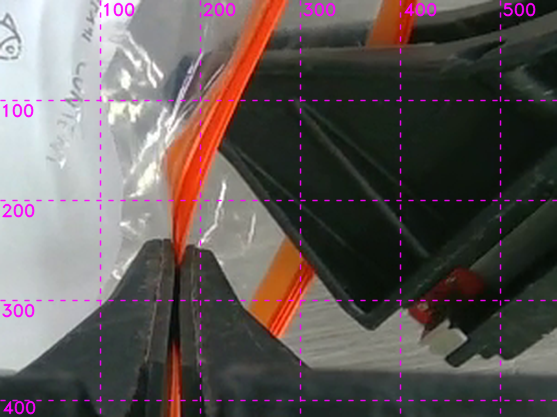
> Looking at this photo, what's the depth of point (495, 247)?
Around 15.6 cm.
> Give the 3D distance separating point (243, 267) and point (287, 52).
Around 20.2 cm.
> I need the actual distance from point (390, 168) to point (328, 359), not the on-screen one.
Around 23.2 cm.
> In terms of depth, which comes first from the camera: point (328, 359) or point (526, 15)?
Point (526, 15).
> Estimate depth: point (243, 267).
Around 36.0 cm.
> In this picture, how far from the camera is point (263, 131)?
Around 17.4 cm.
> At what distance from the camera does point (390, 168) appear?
Around 16.4 cm.
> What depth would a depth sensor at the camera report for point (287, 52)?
Around 16.9 cm.
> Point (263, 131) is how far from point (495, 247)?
Around 5.8 cm.
